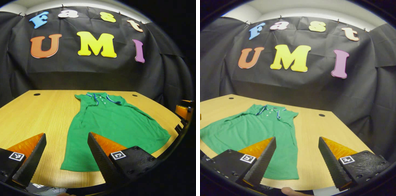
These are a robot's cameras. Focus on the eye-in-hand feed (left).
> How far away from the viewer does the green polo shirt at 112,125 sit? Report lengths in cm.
31.1 cm.
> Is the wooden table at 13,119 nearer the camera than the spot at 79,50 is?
Yes.
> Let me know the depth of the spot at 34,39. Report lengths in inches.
17.8 in.
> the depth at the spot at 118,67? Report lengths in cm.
72.8 cm.
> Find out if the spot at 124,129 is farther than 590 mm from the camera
No.
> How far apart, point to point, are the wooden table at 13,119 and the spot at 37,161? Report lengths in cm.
29.8 cm.
